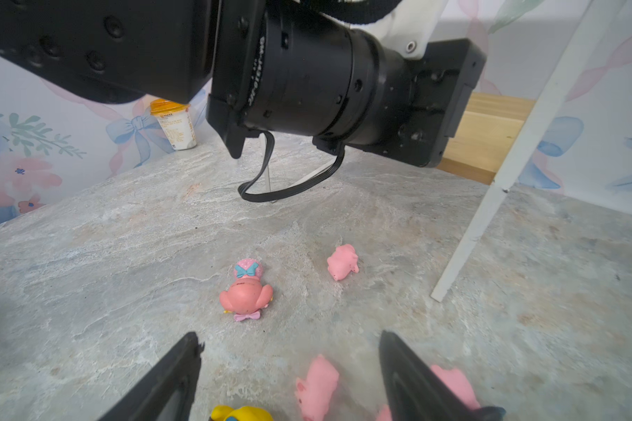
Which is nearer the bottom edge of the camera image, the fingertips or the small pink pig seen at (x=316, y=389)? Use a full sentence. The small pink pig seen at (x=316, y=389) is closer to the bottom edge than the fingertips.
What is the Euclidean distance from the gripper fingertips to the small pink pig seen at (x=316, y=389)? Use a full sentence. The small pink pig seen at (x=316, y=389) lies roughly 0.13 m from the fingertips.
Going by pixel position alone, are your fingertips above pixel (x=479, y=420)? Yes.
